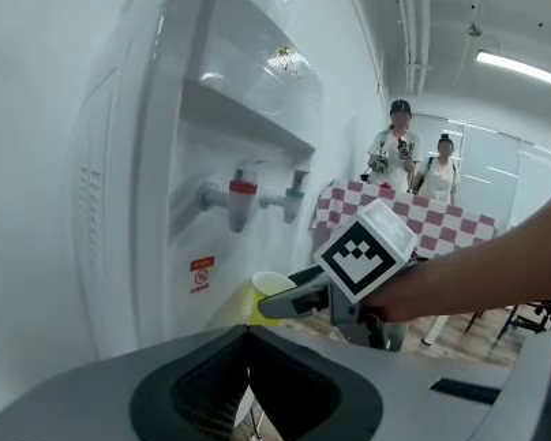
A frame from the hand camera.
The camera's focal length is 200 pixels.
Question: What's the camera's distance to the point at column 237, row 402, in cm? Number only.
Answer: 8.3

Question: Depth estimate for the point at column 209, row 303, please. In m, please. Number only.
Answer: 0.229

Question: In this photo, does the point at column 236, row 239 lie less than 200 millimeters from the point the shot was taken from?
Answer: no

